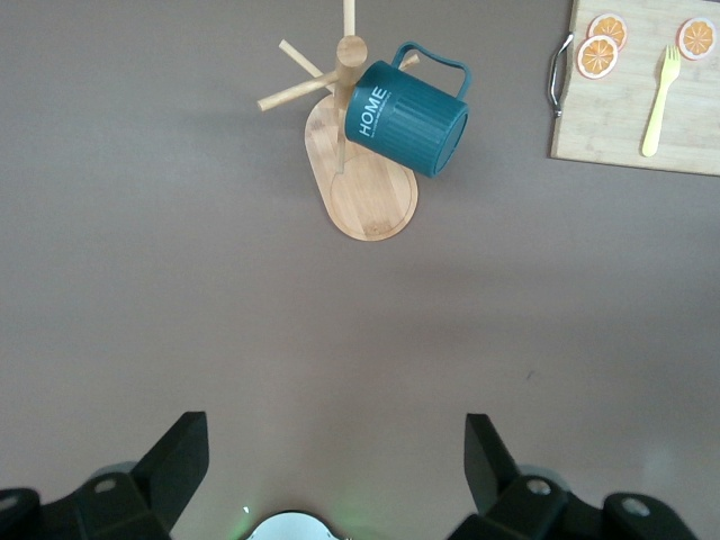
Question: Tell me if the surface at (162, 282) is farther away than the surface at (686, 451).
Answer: No

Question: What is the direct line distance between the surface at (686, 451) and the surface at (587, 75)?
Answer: 0.673 m

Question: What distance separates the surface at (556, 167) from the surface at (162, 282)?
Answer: 0.623 m

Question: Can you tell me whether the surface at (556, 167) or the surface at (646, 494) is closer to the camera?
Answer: The surface at (556, 167)

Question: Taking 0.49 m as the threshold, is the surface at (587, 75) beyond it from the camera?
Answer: Yes

